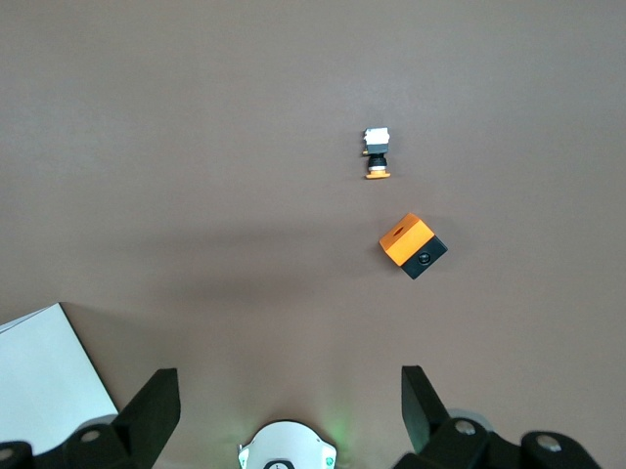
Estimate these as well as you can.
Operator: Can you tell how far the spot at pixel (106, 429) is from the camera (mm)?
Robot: 104
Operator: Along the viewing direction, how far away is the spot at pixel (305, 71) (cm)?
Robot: 59.0
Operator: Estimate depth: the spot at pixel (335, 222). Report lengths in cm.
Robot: 64.0
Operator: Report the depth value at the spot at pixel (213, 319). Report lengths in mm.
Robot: 684
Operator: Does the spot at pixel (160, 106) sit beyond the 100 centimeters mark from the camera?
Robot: no
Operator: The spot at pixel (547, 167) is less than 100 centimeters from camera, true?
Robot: yes
